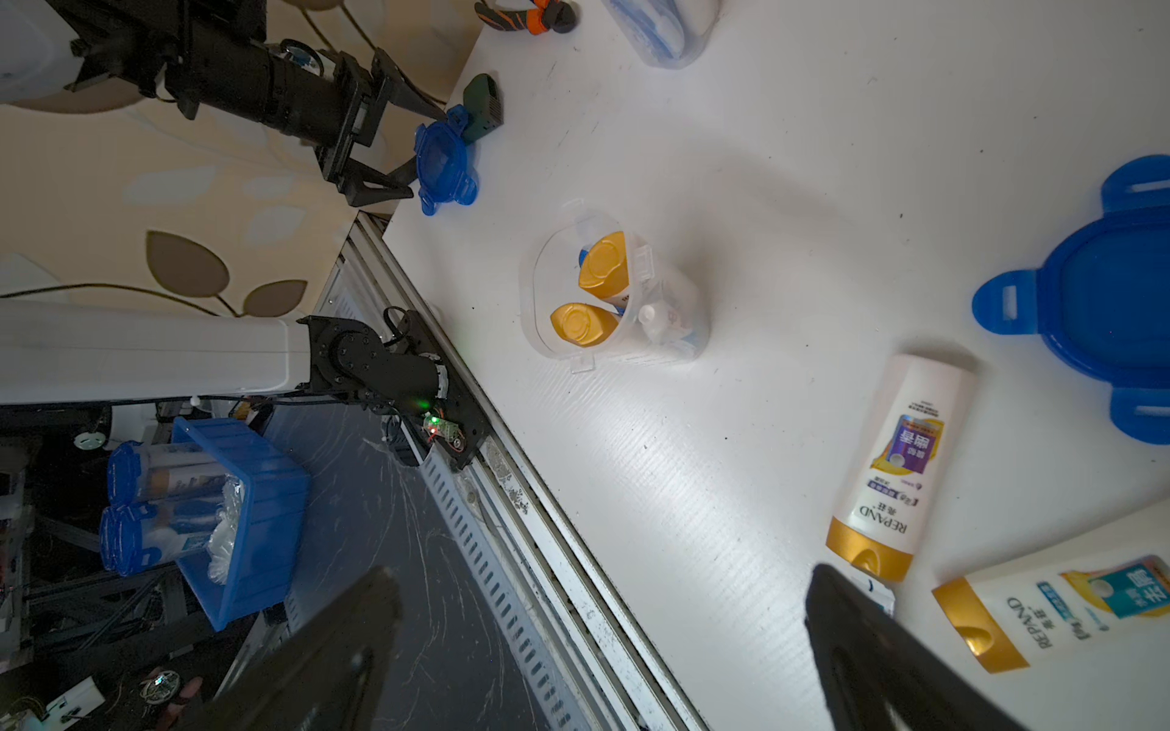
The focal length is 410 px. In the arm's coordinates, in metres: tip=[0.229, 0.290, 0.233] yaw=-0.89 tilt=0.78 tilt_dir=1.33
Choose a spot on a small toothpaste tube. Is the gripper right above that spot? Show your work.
Small toothpaste tube: at (924, 391)
Spot straight below the gripper: (763, 474)
Gap right in the image ≈ 0.089 m
Gap up in the image ≈ 0.050 m
Image right, in the arm's axes = (cos(yaw), sin(yaw)) = (cos(-0.89), sin(-0.89)) = (0.629, -0.777)
Image up, in the arm's axes = (-sin(yaw), cos(yaw)) = (0.777, 0.629)
Move = gap right * image right + gap up * image up = 0.089 * (0.629, -0.777) + 0.050 * (0.777, 0.629) = (0.095, -0.038) m
New position = tip + move = (0.229, 0.290) + (0.095, -0.038) = (0.324, 0.252) m
Length of the move = sqrt(0.095^2 + (-0.038)^2) = 0.102 m
Lined up (within 0.02 m)? 0.102 >= 0.02, so no
